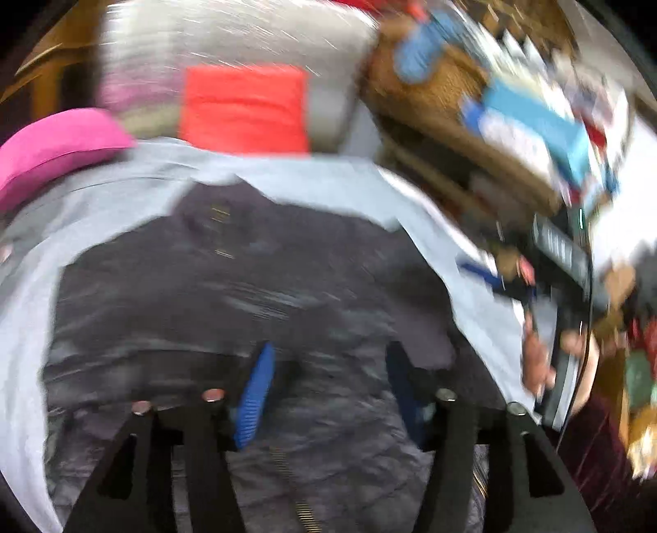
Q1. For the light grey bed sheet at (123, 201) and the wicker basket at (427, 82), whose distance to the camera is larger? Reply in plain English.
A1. The wicker basket is further.

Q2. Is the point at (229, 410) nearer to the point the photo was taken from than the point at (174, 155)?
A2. Yes

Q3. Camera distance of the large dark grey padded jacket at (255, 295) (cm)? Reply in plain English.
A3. Its depth is about 27.0 centimetres.

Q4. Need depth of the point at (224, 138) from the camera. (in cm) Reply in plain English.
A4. It's 57.3 centimetres away.

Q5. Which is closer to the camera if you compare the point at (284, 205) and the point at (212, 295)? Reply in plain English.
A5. That's the point at (212, 295).

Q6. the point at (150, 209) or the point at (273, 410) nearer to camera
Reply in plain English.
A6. The point at (273, 410) is the nearer one.

